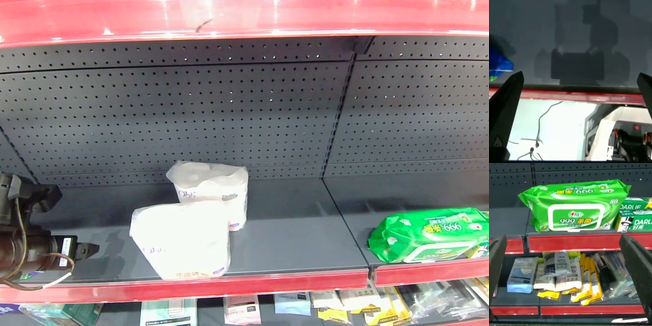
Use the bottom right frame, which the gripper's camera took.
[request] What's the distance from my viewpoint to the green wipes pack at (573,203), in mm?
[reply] 310 mm
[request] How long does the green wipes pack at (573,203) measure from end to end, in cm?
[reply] 20.0 cm
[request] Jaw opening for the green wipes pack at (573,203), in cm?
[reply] 11.4 cm
